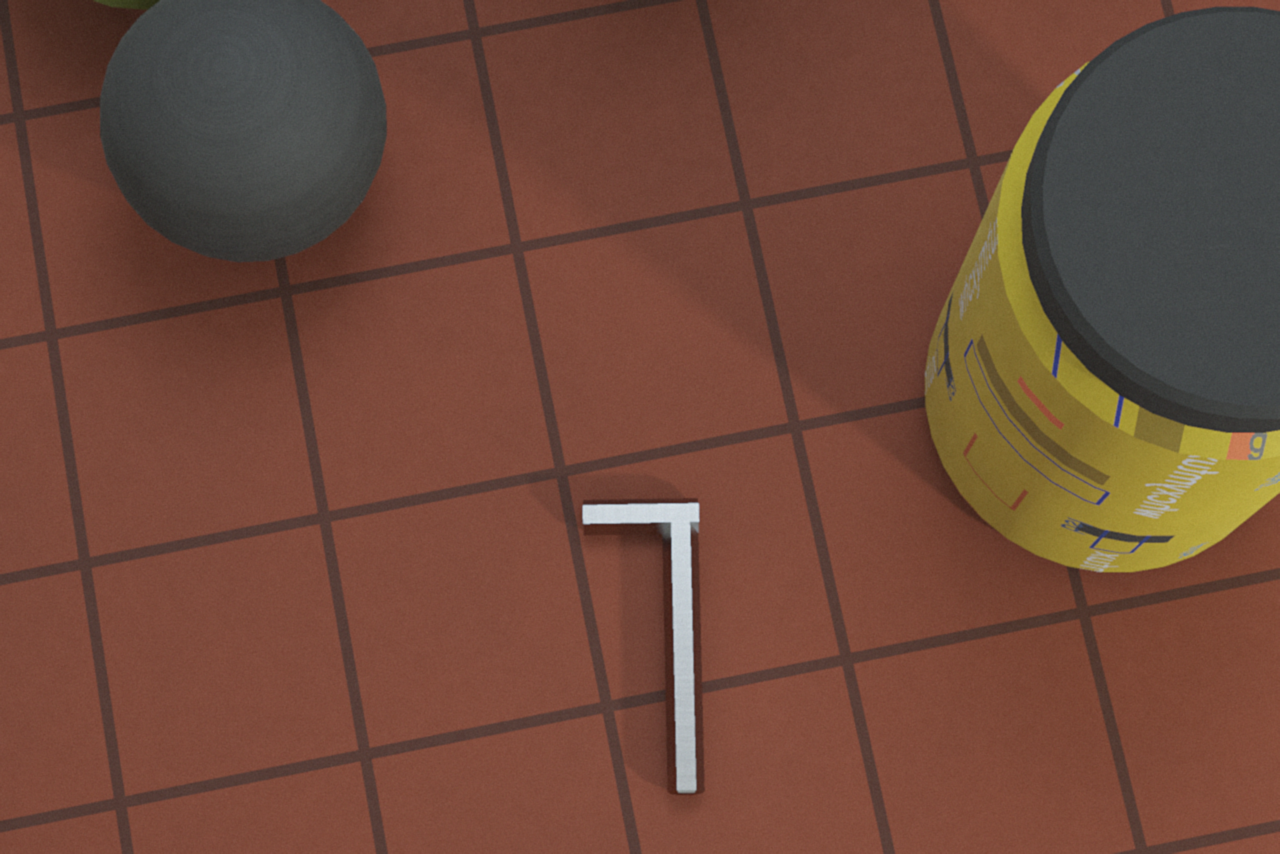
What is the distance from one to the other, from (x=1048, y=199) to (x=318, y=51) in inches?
7.16

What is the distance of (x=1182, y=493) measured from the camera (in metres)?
0.492

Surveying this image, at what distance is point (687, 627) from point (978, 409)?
0.092 metres

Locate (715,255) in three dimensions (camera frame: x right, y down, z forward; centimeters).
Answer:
(1.9, -4.2, 60.1)

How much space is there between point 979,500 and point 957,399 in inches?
1.46

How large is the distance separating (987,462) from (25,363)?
23.3cm

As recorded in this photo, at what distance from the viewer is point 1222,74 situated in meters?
0.460

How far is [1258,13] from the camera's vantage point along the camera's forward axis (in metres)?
0.463

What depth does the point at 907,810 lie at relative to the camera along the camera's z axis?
569 millimetres

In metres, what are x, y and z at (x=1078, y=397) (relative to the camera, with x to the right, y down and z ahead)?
(0.084, -0.006, 0.465)

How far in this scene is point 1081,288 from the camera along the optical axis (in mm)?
450

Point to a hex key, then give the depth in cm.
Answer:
[677, 620], 57.2 cm

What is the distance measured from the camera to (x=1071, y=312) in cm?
45.0

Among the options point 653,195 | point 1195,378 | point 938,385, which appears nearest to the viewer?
point 1195,378

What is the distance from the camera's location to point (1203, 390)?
44.5cm

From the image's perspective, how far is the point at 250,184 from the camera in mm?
546

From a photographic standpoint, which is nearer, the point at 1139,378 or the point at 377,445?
the point at 1139,378

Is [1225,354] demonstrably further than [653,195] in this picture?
No
